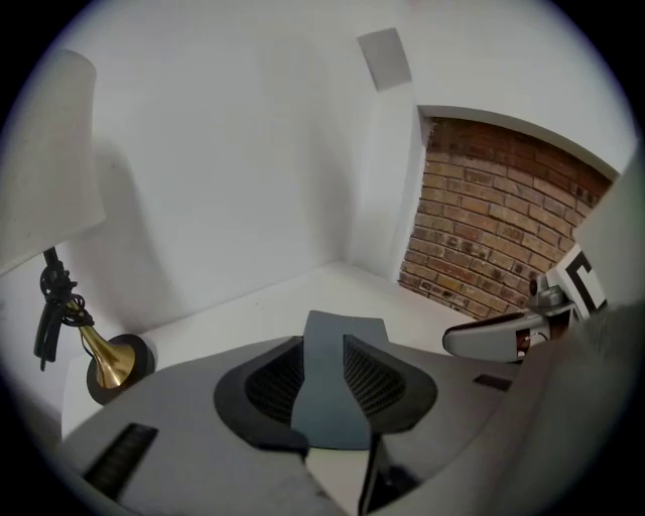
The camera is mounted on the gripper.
| the surface at (206, 302) observed depth | 26.0 cm. |
| distance from camera to the surface at (396, 174) | 47.8 cm. |
| the surface at (360, 180) observed depth | 52.6 cm. |
